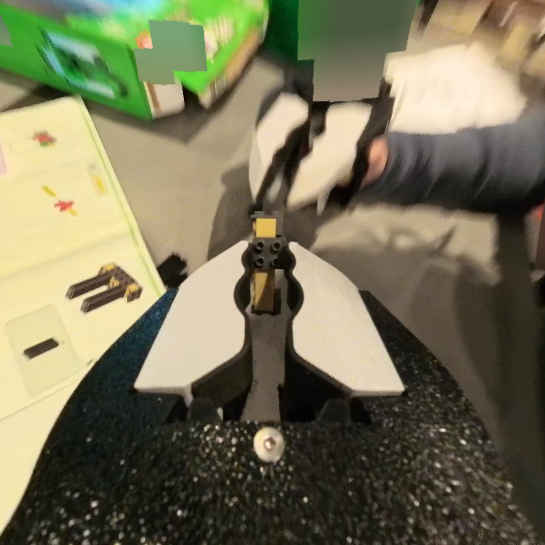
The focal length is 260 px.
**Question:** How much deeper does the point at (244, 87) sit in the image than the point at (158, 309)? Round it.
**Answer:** 0.27 meters

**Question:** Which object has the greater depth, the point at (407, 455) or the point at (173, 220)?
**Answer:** The point at (173, 220)

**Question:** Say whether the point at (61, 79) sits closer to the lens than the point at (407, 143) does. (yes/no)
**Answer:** No

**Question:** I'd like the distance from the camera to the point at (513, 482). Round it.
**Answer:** 0.20 meters

